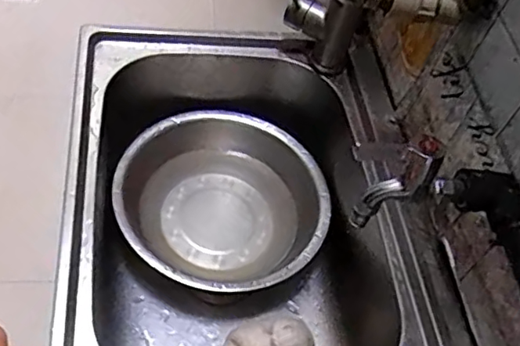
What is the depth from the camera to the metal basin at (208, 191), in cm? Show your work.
Edges: (111, 204), (331, 205)
Real span across the line of sight: about 29.9 cm
Apparent span = sqrt((331 - 111)^2 + (205 - 204)^2) = 220 px
Focal length: about 570 px
Depth = focal length * real span / apparent span = 570 * 29.9 / 220 = 77.5 cm
